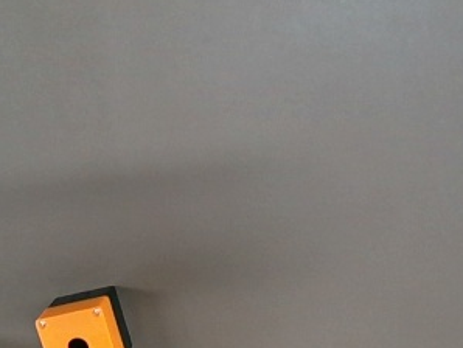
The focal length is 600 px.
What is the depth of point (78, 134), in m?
0.631
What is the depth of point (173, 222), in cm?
65.1
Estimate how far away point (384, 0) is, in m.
0.597
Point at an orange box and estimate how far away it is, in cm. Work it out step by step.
Location: (83, 330)
Opposite edges: (44, 347), (124, 327)
Size in the image = √((124 − 44)² + (347 − 327)²) = 82 px
Physical size ≈ 8.3 cm
Depth = focal length × physical size / size in the image = 600 × 8.3 / 82 = 60.7 cm
